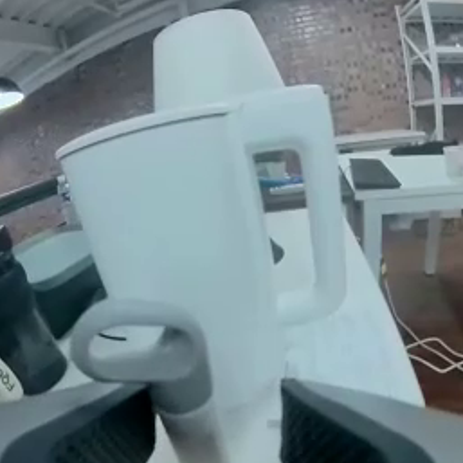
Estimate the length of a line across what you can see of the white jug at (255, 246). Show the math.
Actual size ≈ 16.1 cm
Endpoints: (104, 281), (343, 227)
Apparent size = √((343 − 104)² + (281 − 227)²) = 245 px
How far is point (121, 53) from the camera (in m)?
2.778
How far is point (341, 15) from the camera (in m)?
2.118
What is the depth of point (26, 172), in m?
3.850
